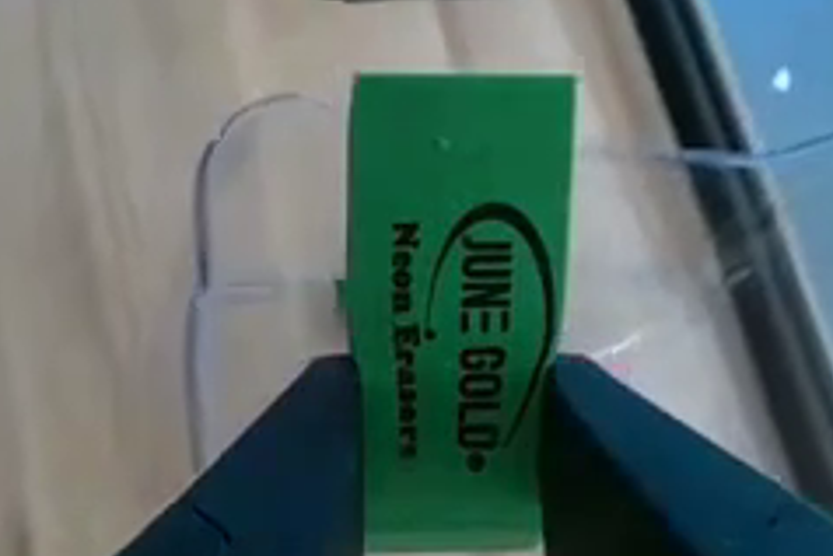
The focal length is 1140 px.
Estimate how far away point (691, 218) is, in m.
0.469
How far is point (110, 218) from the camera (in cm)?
37.5
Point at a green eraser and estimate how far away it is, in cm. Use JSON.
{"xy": [460, 138], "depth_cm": 9.5}
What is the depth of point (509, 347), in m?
0.099
